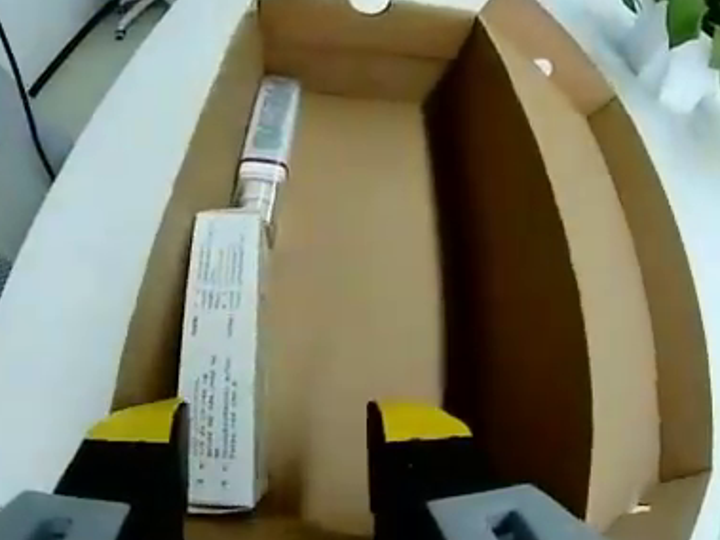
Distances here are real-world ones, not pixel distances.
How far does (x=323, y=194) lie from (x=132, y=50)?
184.2 centimetres

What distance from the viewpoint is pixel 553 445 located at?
5.03 inches

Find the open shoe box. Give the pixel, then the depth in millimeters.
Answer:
(390, 217), 243 millimeters

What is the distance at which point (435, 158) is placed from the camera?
10.66 inches

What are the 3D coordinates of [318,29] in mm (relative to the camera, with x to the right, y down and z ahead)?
(-22, -159, 231)

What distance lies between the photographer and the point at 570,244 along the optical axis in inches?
5.74

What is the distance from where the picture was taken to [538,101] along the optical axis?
0.676 ft

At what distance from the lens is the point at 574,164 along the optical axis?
0.20 meters

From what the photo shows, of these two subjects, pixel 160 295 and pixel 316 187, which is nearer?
pixel 160 295

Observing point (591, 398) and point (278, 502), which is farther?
point (278, 502)

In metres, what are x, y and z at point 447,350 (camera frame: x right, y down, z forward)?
(0.048, 0.043, 0.210)

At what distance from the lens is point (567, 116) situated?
0.817ft

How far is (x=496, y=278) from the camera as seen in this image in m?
0.20

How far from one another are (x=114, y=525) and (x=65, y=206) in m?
0.25

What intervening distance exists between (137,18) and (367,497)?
7.396 ft

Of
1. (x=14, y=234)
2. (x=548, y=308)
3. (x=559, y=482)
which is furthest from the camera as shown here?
(x=14, y=234)

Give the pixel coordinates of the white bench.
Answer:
[124, 160]

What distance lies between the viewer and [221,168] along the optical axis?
7.34 inches

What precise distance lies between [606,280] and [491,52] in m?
0.15
